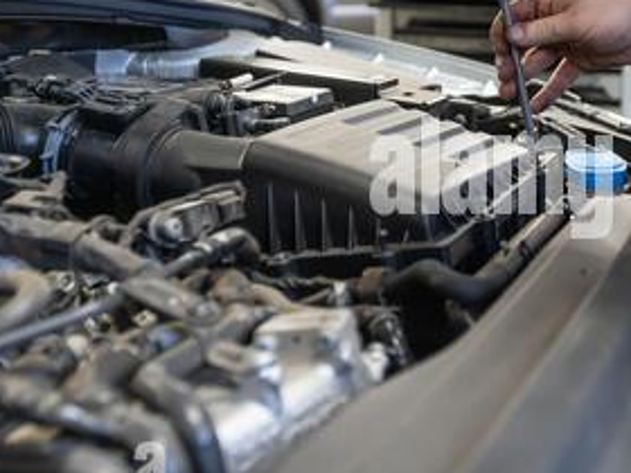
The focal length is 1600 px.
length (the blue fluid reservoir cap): 0.07 meters
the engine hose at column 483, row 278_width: 0.03 meters
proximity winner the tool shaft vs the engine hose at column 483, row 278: The engine hose
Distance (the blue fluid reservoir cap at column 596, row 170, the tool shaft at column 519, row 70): 0.17 meters
